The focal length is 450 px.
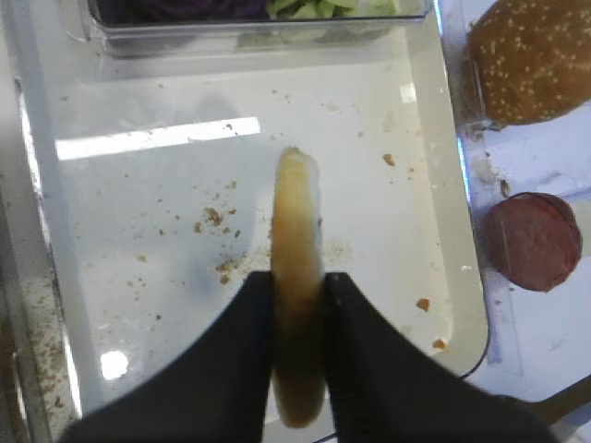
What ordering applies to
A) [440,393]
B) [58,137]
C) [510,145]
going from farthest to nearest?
[510,145] > [58,137] > [440,393]

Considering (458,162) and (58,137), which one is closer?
(58,137)

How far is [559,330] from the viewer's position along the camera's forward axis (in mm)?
379

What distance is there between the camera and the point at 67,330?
0.231 m

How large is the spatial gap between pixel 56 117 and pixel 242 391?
0.215 meters

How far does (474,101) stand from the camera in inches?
12.31

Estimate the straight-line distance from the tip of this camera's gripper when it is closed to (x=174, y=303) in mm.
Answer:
151

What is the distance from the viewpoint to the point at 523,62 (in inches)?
10.98

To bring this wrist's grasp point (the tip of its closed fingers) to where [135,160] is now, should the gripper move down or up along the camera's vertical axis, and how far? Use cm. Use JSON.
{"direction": "up", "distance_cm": 5.0}

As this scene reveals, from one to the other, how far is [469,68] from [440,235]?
118 millimetres

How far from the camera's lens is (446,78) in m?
0.306

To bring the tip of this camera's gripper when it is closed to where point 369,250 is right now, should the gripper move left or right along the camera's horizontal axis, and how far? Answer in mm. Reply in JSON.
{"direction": "right", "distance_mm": 48}

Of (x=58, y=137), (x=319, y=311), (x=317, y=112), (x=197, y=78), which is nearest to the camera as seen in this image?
(x=319, y=311)

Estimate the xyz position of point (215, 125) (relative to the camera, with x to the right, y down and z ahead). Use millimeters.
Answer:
(-47, -44, 265)

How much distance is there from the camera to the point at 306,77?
11.41 inches

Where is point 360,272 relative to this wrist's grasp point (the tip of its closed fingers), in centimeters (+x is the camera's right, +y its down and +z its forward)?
(4.1, 2.0, 18.0)

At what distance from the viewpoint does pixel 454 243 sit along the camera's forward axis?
32.0 cm

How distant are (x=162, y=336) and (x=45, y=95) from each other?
0.458 feet

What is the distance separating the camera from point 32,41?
9.08 inches

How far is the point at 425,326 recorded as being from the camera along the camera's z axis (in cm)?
32.0

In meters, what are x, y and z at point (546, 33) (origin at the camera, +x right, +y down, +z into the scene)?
(0.147, -0.098, 0.270)

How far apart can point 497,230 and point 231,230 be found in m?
0.184

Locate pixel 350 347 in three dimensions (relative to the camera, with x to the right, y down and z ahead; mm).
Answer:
(10, 26, 81)

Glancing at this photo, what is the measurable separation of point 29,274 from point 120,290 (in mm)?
44

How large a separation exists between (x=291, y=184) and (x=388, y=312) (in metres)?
0.215

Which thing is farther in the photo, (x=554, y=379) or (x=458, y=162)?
(x=554, y=379)
